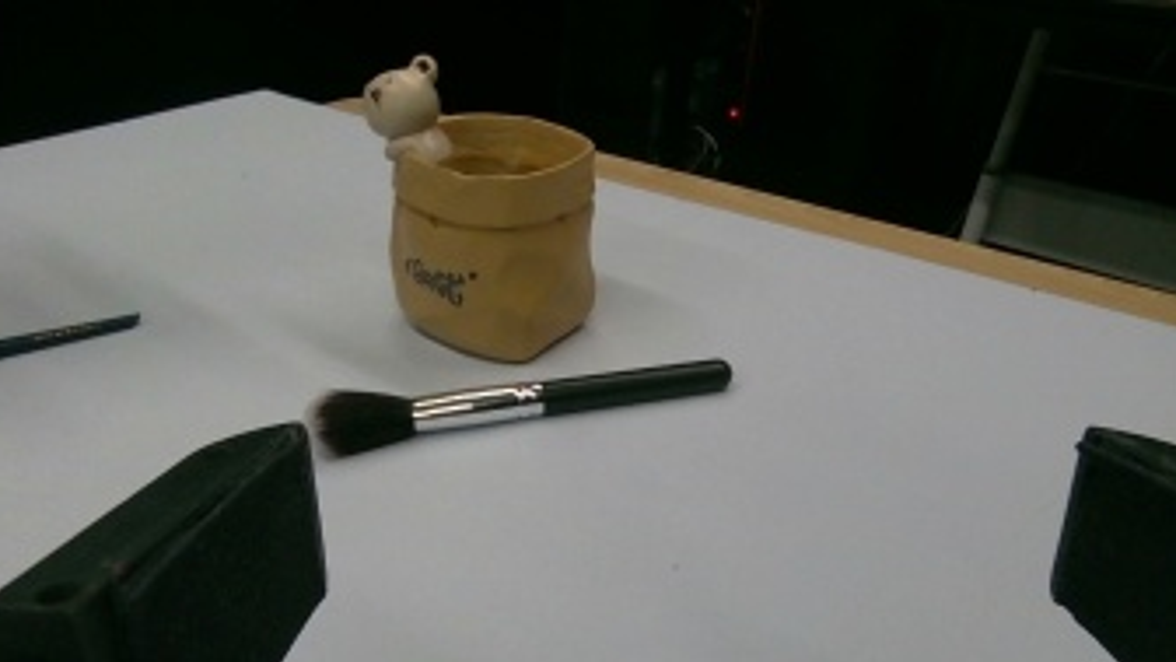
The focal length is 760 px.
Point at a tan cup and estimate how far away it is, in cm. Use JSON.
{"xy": [491, 215], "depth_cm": 26.6}
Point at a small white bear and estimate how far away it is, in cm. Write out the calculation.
Pixel: (400, 96)
Edge pixels: (369, 119), (438, 106)
Size in the image = √((438 - 369)² + (119 - 106)²) = 70 px
Real size ≈ 2.5 cm
Depth = focal length · real size / size in the image = 760 · 2.5 / 70 = 27.1 cm
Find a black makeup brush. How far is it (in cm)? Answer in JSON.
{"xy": [365, 422], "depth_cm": 25.2}
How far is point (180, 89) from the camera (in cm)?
101.5
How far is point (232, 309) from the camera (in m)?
0.335
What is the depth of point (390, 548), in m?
0.223
